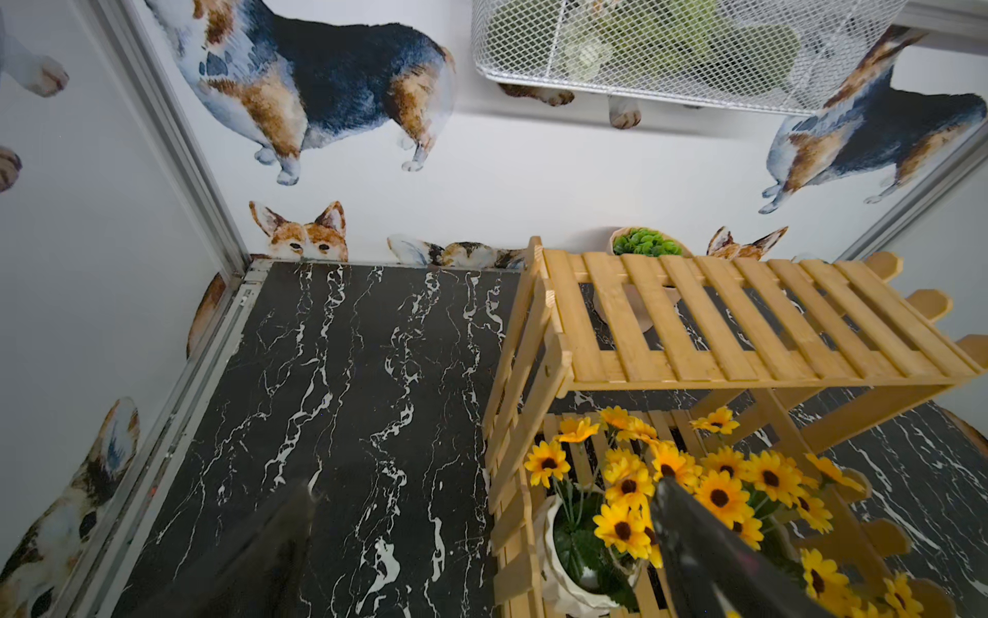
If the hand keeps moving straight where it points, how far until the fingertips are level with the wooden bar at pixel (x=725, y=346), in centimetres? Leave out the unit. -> 11.0
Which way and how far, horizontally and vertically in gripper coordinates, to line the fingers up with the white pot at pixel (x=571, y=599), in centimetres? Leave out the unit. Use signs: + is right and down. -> (6.9, 22.9)
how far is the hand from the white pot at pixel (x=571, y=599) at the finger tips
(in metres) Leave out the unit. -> 0.252
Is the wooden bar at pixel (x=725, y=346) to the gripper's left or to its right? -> right
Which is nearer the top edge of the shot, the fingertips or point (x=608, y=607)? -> the fingertips
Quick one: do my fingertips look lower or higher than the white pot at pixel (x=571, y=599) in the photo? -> higher
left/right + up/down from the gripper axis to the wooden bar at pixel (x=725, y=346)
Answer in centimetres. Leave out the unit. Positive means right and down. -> (14.5, 2.7)
